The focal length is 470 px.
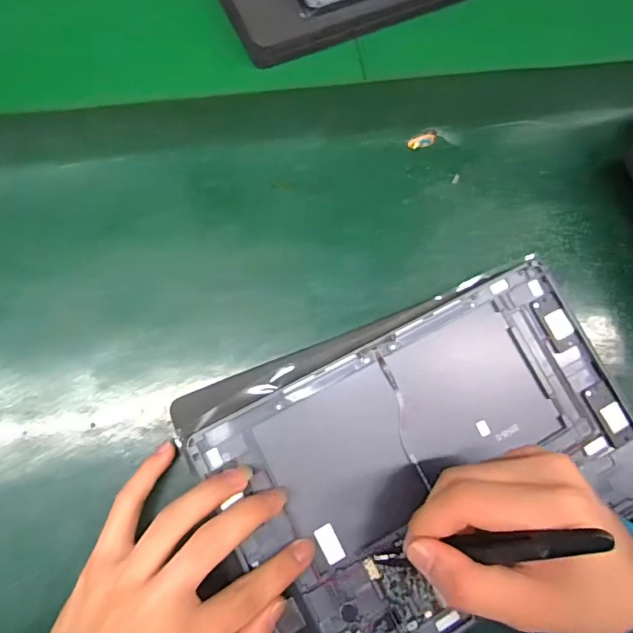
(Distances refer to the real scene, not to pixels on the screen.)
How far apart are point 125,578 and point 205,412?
0.300ft

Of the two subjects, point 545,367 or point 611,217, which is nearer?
point 545,367

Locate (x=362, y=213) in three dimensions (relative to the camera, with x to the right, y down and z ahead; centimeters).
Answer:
(3.2, -7.3, 33.6)

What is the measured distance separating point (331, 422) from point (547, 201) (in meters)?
0.239

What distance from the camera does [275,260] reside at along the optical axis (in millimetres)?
322

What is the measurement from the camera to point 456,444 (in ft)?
0.962

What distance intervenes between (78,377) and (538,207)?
0.348 m

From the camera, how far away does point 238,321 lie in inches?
12.14

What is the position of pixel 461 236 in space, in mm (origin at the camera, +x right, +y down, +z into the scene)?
(105, -58, 348)

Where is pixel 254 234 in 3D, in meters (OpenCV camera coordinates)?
(-0.044, -0.057, 0.324)

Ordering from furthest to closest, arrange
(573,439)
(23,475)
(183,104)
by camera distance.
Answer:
(183,104)
(573,439)
(23,475)

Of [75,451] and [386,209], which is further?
[386,209]

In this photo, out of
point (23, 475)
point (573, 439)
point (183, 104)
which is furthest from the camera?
point (183, 104)

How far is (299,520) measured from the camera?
0.885 ft

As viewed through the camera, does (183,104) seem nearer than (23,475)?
No

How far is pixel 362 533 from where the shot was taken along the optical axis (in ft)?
0.902

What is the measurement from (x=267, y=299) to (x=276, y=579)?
16.5 centimetres

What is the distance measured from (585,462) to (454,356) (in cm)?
10.3

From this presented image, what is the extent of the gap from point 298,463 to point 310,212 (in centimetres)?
16.9

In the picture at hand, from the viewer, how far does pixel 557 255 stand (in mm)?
358

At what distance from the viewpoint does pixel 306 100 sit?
36.1 cm

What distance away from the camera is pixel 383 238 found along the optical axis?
33.7 centimetres

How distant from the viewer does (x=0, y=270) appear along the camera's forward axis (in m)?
0.294
